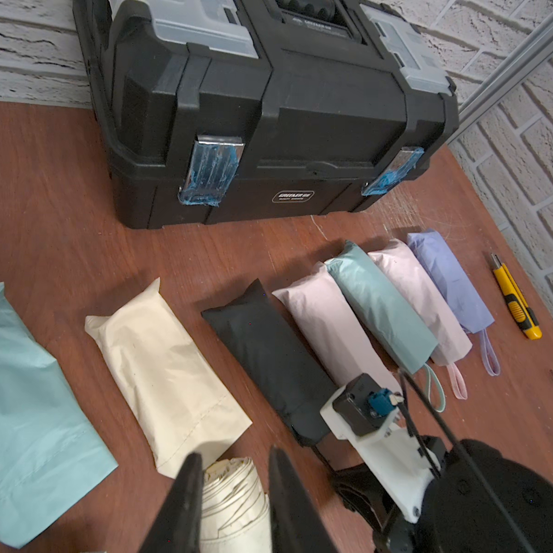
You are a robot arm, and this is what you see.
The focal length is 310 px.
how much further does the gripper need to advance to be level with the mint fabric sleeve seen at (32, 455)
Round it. 9 cm
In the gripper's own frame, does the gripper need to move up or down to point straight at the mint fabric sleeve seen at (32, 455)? down
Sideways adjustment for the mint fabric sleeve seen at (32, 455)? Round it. left 15 cm
